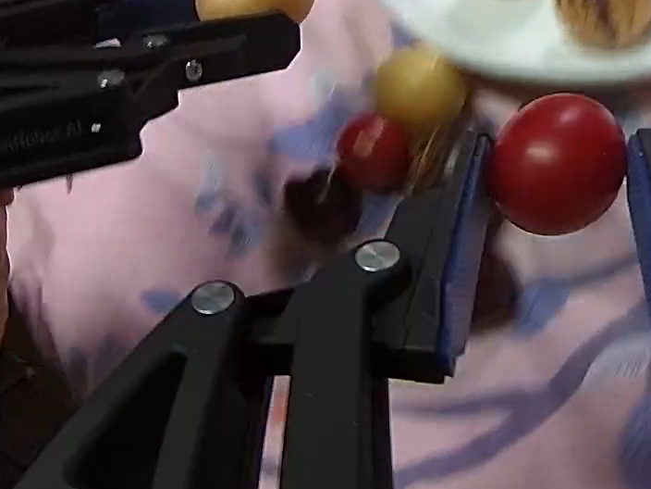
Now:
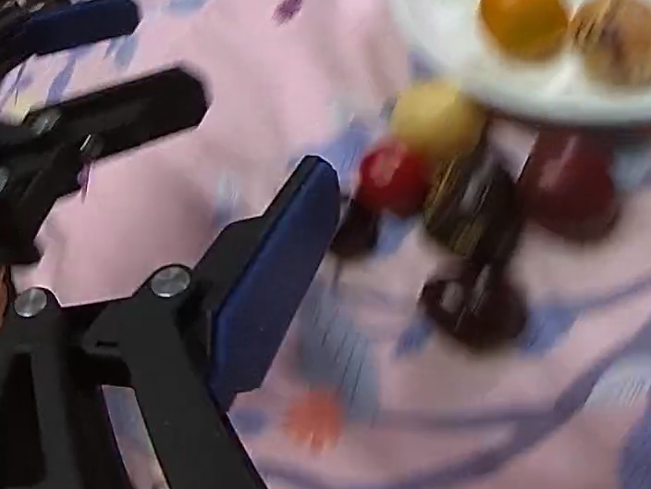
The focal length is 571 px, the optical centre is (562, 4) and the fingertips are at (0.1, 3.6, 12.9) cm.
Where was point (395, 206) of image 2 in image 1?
[375, 182]
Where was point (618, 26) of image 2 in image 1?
out of view
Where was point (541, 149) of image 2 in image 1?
[526, 114]
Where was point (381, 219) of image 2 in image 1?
[362, 196]
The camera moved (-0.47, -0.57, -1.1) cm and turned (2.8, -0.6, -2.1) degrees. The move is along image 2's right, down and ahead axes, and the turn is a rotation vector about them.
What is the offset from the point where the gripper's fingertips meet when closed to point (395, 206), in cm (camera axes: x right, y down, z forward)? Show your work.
In image 1: (375, 182)
Lens distortion: noticeable, but triangulation still works here
Corrected for the turn = (375, 182) rotated by (-2.8, 0.6, 2.1) degrees = (372, 205)
Parallax in x = 372 - 395 = -23 px
Pixels from centre = 372 - 562 = -190 px
Depth = (focal length · move right - pixels from centre · move ahead) / parallax = (571 · (-0.47) - (-190) · (-1.1)) / (-23) = (-268.37 - 209) / (-23) = -477.37 / (-23) = 20.8 cm
Right of the camera ≈ -6.6 cm
Down from the camera ≈ 7.9 cm
Offset = (right, down, depth) - fingertips = (-6.6, 7.9, 20.8) - (0.1, 3.6, 12.9) = (-6.7, 4.3, 7.9) cm
If I closed now, would that point be between the fingertips? no
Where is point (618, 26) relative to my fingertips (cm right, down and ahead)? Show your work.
In image 1: out of view, so can't triangulate
Depth ≈ 23.3 cm
Right of the camera = (x - centre x) · depth / focal length = (618 - 562) · 23.3 / 571 = 2.3 cm
Down from the camera = (y - centre y) · depth / focal length = (26 - 4) · 23.3 / 571 = 0.9 cm
Offset = (right, down, depth) - fingertips = (2.3, 0.9, 23.3) - (0.1, 3.6, 12.9) = (2.2, -2.7, 10.4) cm
If I closed now, would that point be between the fingertips? no
